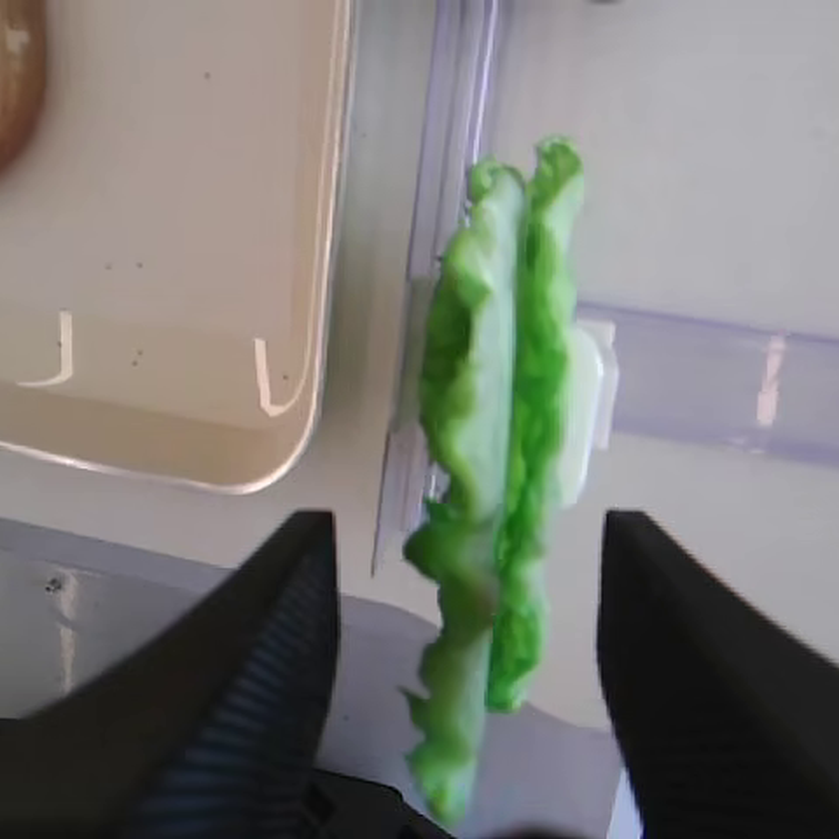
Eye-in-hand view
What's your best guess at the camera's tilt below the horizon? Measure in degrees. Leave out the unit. 69
